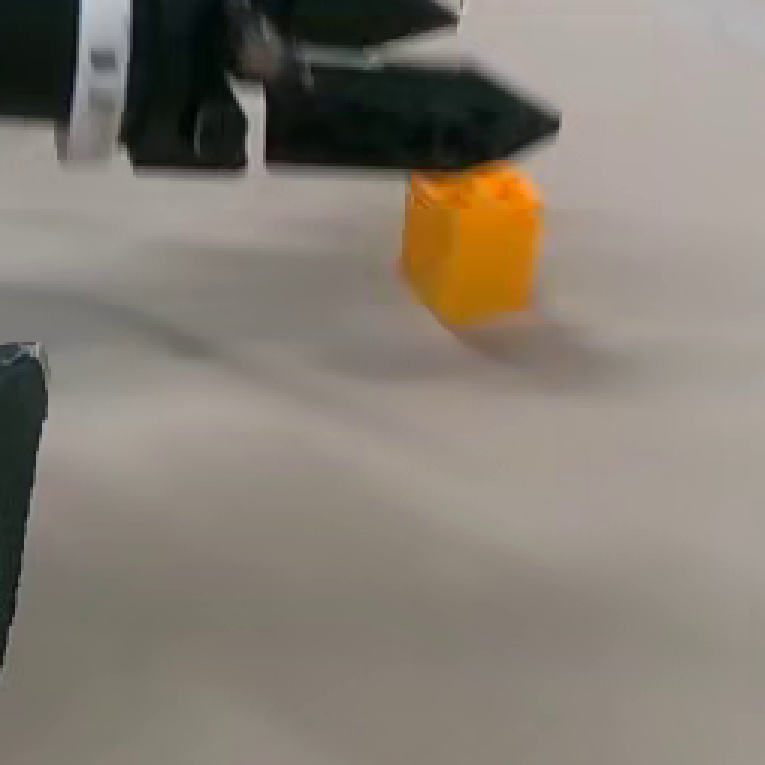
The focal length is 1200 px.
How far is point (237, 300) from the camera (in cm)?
35.7
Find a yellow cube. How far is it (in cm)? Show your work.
Pixel: (473, 228)
Endpoints: (403, 246), (536, 246)
Size in pixels = 536 - 403 = 133 px
True size ~ 4.0 cm
Distance from the camera = focal length * true size / size in pixels = 1200 * 4.0 / 133 = 36.1 cm
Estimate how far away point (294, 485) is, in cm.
29.2
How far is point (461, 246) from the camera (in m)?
0.342
